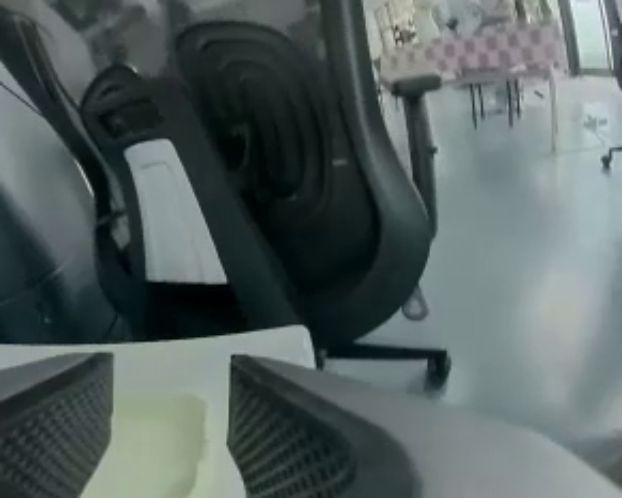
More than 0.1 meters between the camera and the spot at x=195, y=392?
Yes

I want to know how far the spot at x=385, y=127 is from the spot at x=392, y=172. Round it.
0.05 meters

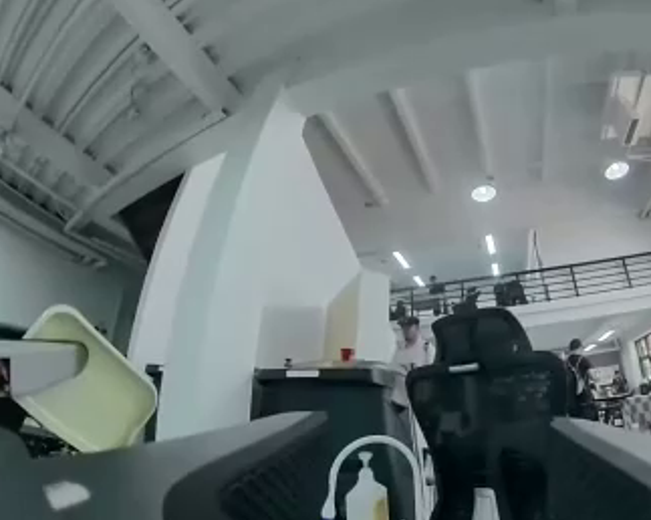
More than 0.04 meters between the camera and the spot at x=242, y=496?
Yes

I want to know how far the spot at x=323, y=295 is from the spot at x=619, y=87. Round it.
5.02 meters

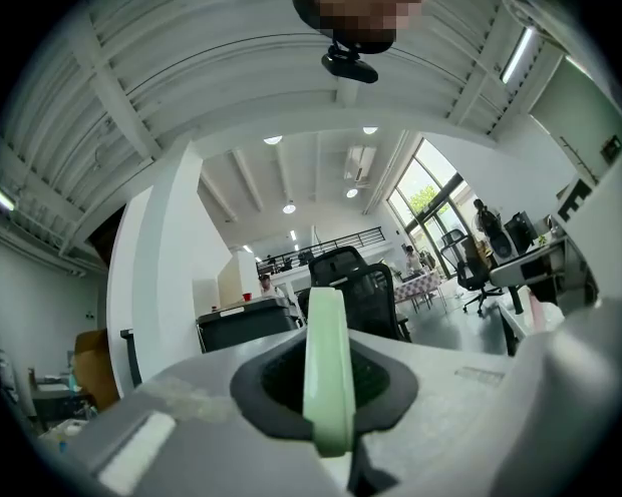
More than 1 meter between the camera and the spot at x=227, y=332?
No

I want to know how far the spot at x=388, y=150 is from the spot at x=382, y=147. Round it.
0.28 meters

